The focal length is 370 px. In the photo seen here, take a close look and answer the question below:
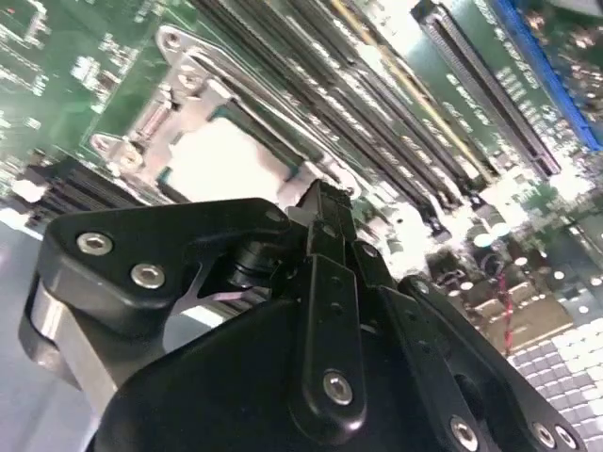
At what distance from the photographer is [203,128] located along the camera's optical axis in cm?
14.9

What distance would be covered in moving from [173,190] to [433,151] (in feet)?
0.381

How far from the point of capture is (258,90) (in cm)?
14.4

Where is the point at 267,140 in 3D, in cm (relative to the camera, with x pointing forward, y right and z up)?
(15.4, -1.4, 3.4)

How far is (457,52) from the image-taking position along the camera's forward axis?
13.2 centimetres

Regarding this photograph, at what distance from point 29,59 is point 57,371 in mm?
122

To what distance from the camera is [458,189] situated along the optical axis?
0.547ft

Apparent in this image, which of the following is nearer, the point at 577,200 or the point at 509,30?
the point at 509,30

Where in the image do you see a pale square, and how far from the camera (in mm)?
(231, 155), 156 mm

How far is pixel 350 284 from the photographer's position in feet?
0.316

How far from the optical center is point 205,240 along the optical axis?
0.092 meters

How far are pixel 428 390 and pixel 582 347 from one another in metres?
0.237

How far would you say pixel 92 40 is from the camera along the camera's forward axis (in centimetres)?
13.5

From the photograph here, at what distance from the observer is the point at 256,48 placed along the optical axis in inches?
5.30

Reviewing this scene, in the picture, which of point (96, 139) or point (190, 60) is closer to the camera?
point (190, 60)

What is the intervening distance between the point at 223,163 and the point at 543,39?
121mm

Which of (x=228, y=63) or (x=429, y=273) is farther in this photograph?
(x=429, y=273)

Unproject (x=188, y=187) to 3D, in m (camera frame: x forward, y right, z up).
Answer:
(0.166, -0.050, 0.016)
